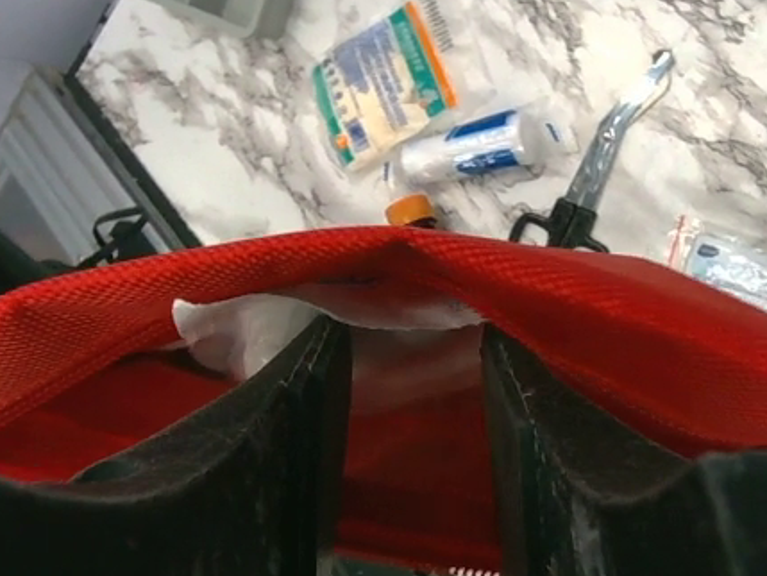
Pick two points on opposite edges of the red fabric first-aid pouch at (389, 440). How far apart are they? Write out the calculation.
True size ≈ 6.1 cm
Edges: (374, 555), (418, 229)
Size in pixels = √((418 − 374)² + (555 − 229)²) = 329 px
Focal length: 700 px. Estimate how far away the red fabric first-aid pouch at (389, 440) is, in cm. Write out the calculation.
Depth = focal length × true size / size in pixels = 700 × 6.1 / 329 = 13.0 cm
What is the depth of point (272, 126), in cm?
52.4
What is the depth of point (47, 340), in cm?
12.5
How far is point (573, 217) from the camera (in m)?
0.413
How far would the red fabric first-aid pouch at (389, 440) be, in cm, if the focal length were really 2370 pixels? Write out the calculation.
Depth = focal length × true size / size in pixels = 2370 × 6.1 / 329 = 43.9 cm
